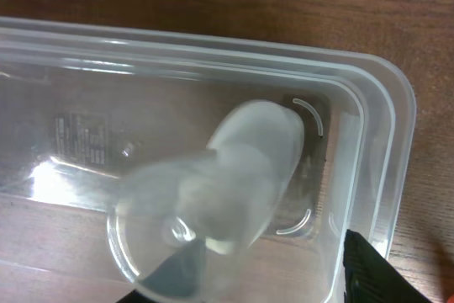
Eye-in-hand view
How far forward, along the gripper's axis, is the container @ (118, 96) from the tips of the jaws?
128 mm.
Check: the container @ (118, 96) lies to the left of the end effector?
Yes.
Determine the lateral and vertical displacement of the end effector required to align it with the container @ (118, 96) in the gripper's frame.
109 mm to the left, then 24 mm up.
